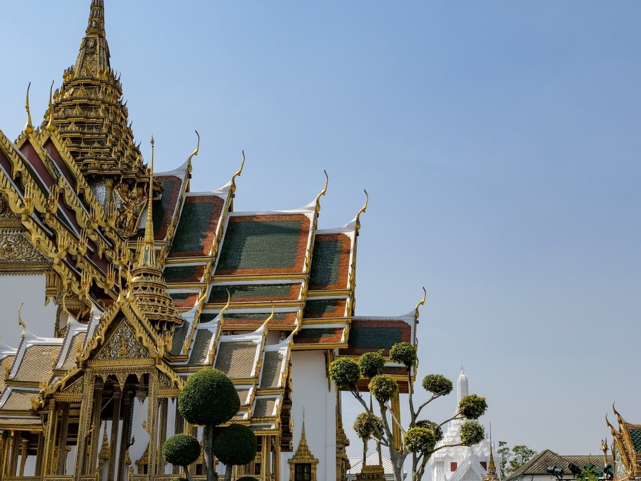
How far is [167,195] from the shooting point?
2641cm

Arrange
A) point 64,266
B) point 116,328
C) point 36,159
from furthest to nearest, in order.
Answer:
1. point 36,159
2. point 64,266
3. point 116,328

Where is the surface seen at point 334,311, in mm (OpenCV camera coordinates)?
(343, 1722, 22934)

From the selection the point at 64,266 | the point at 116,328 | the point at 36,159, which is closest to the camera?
the point at 116,328

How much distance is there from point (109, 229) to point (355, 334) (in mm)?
6550

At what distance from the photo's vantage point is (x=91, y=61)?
30.4m

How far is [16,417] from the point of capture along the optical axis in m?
15.2

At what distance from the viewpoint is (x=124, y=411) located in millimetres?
15203

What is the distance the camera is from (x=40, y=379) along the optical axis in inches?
624

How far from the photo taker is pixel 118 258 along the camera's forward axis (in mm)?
21721

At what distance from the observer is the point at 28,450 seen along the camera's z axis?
17.0 meters

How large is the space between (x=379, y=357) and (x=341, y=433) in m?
9.86

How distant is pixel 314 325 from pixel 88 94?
11.6 m

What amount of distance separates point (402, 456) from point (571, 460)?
120 ft

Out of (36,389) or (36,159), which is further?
(36,159)

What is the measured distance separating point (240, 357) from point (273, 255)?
30.6ft

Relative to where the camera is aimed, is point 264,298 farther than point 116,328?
Yes

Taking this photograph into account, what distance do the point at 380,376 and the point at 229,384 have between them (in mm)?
2220

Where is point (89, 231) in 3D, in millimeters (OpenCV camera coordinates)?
(-5347, -197, 22348)

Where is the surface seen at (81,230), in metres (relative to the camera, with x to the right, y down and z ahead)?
(-5.51, -0.21, 22.29)

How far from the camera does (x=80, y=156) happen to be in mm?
27803

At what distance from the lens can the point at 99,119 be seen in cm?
2883
